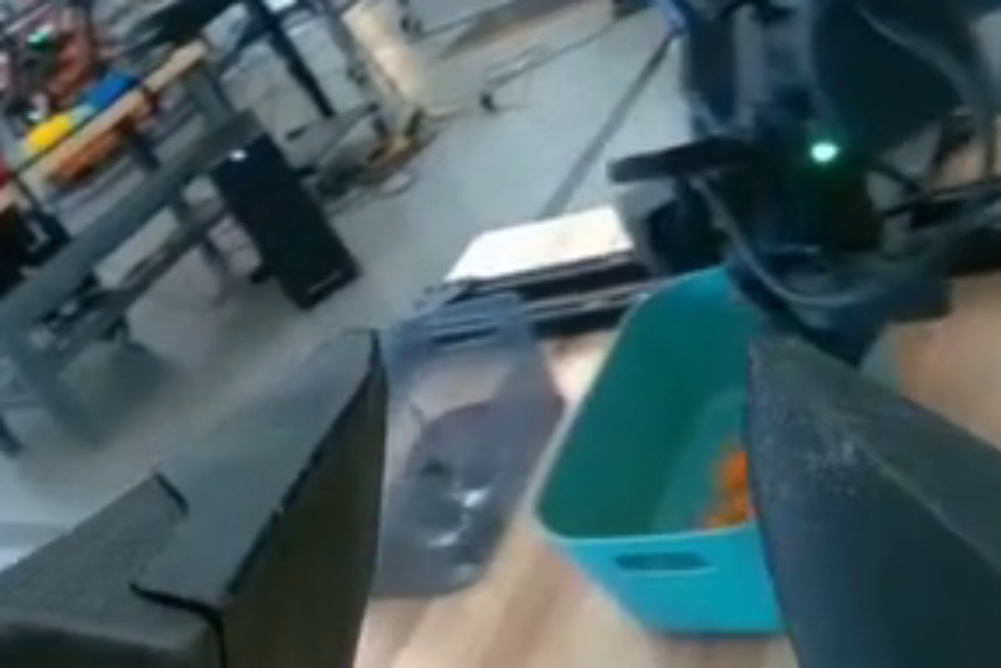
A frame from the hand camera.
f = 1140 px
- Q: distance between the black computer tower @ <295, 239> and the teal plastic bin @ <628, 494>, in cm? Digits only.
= 318.6
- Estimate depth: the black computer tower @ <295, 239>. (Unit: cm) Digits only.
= 372.2
